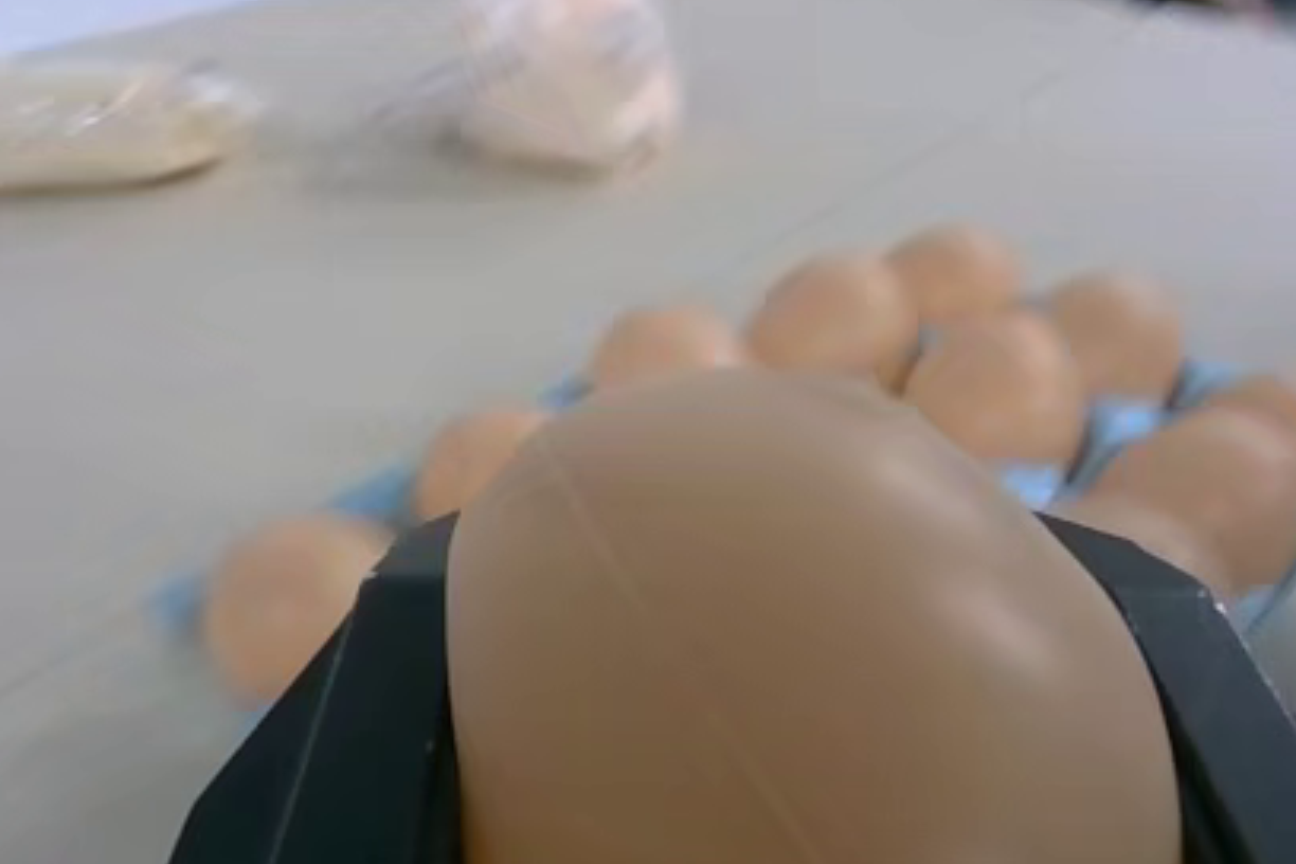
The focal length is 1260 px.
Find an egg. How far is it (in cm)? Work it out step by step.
Pixel: (277, 592)
Endpoints: (220, 672), (339, 515)
Apparent size = sqrt((339 - 220)**2 + (672 - 515)**2) = 197 px
Physical size ~ 3.3 cm
Distance = focal length * physical size / apparent size = 1260 * 3.3 / 197 = 21.1 cm
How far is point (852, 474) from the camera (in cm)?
6.7
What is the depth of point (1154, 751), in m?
0.065
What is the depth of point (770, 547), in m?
0.064
